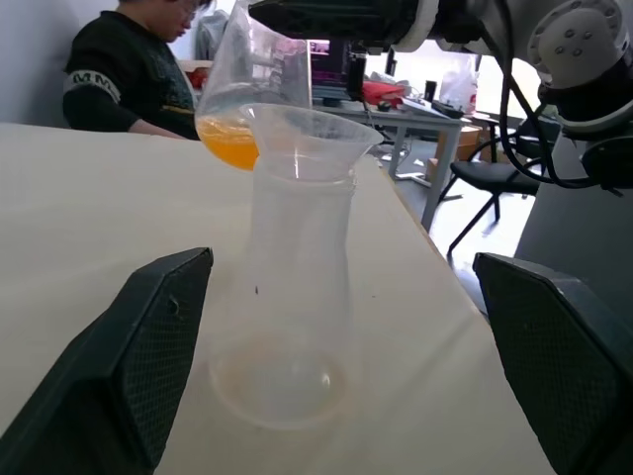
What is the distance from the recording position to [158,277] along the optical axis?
0.07 m

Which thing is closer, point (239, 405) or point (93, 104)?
point (239, 405)

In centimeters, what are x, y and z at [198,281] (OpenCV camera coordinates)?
(-2.7, 1.0, 9.0)

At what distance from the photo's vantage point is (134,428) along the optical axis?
6.1 centimetres

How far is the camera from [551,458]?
2.67 inches

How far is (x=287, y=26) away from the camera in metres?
0.21

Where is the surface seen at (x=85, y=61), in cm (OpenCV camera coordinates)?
(-53.2, -41.1, 89.0)

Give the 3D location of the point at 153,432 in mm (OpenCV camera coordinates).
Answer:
(-28, 33, 66)

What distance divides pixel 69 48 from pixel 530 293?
1.21 metres

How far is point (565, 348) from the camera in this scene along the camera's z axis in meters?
0.07

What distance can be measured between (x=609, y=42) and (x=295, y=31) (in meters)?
0.20

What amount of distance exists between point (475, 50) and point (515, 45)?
0.108 ft

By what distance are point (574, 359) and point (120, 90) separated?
3.517ft

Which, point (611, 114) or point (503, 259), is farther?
point (611, 114)

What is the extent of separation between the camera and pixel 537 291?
0.07m

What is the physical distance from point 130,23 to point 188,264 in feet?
3.61

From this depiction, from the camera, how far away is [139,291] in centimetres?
6.9

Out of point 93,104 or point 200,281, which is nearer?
point 200,281

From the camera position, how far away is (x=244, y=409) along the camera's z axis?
200mm

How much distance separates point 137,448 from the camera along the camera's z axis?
6.3 cm

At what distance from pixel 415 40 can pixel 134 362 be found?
0.23 m

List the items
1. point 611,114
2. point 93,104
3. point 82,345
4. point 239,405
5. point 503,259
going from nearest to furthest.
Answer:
point 82,345
point 503,259
point 239,405
point 611,114
point 93,104

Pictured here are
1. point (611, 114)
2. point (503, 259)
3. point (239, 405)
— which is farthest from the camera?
point (611, 114)
